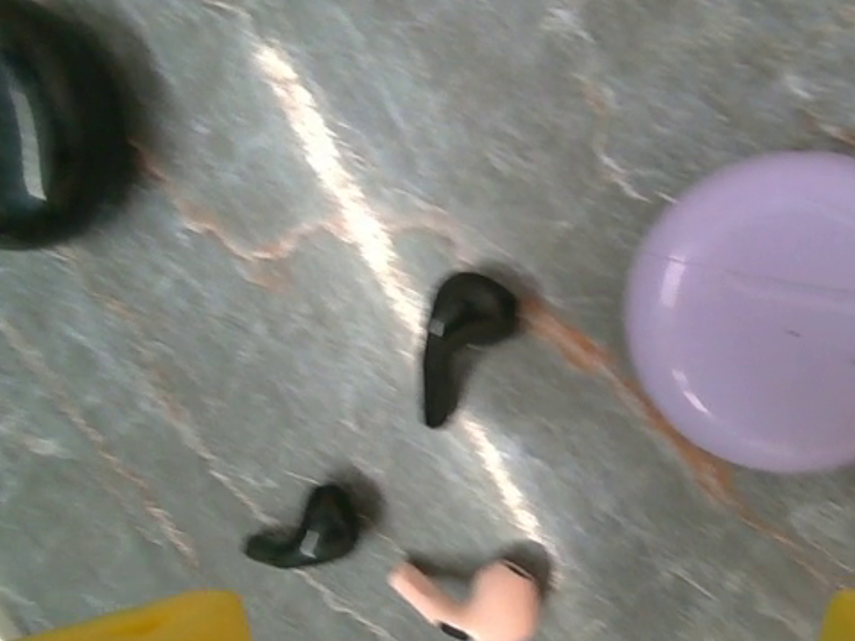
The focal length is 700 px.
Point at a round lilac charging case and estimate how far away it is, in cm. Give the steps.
Pixel: (800, 292)
Endpoints: (799, 153), (799, 471)
Span in pixels = 471 − 153 = 318 px
Real span ≈ 4.8 cm
Distance = focal length × real span ÷ span in pixels = 700 × 4.8 ÷ 318 = 10.6 cm
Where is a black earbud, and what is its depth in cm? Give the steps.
Pixel: (327, 536)
Endpoints: (272, 565), (353, 505)
Span in pixels = √((353 − 272)² + (565 − 505)²) = 101 px
Real span ≈ 2.1 cm
Distance = focal length × real span ÷ span in pixels = 700 × 2.1 ÷ 101 = 14.6 cm
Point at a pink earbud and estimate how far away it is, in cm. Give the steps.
Pixel: (497, 616)
Endpoints: (413, 605), (540, 605)
Span in pixels = 540 − 413 = 127 px
Real span ≈ 2.6 cm
Distance = focal length × real span ÷ span in pixels = 700 × 2.6 ÷ 127 = 14.3 cm
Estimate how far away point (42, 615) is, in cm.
18.8
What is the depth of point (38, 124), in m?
0.132
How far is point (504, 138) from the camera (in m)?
0.124
